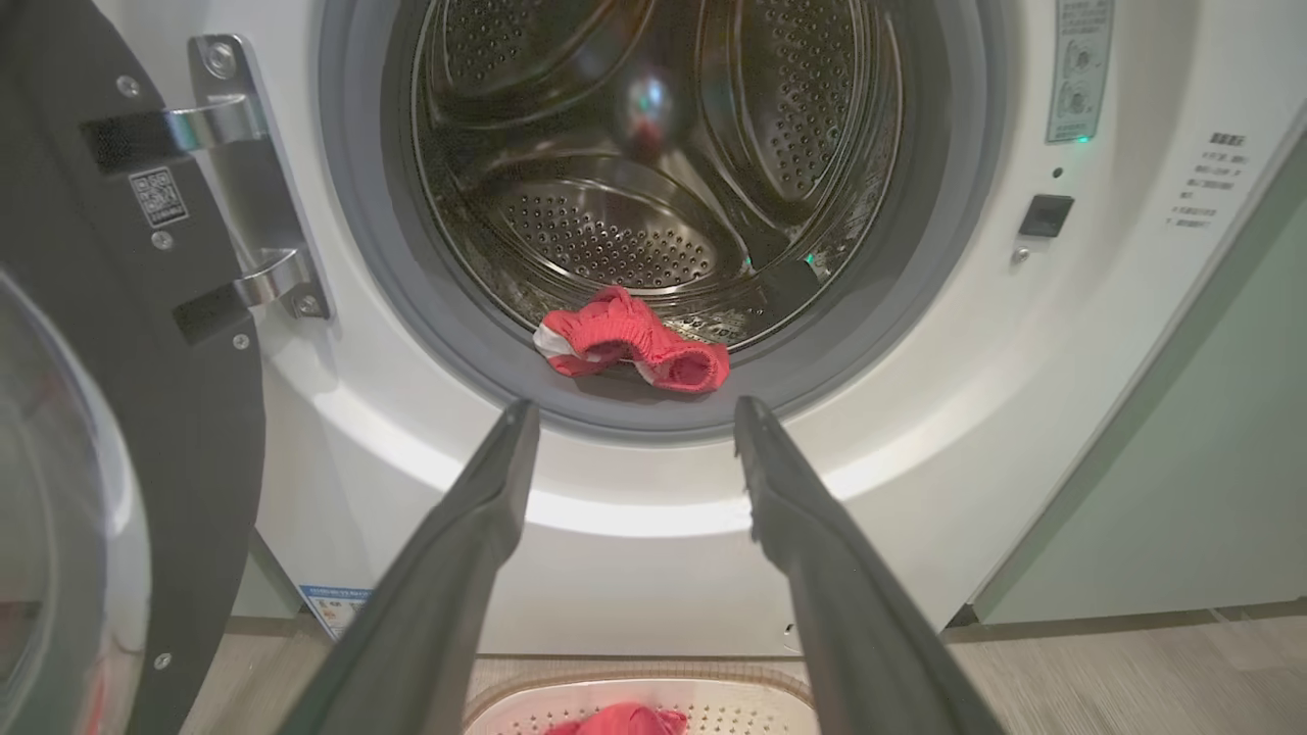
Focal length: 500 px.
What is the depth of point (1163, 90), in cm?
21.6
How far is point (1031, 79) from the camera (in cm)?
22.7
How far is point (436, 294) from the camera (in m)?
0.292
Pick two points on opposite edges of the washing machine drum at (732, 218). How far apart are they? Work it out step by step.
True size ≈ 32.9 cm
Edge pixels: (350, 218), (974, 218)
Size in the image = 974 - 350 = 624 px
